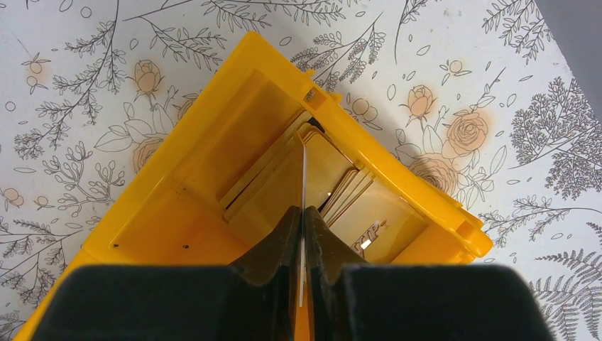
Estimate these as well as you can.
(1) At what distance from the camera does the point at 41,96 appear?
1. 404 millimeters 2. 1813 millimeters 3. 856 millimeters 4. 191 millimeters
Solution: 4.
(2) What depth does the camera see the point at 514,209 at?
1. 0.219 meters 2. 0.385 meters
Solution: 1.
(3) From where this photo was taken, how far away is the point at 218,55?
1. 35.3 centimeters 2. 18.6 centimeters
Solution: 2.
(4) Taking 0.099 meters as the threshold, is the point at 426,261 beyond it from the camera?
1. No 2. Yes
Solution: 2.
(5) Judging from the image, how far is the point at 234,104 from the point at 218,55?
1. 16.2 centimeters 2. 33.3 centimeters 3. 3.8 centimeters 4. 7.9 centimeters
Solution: 4.
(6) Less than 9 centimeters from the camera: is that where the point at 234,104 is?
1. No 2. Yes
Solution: 1.
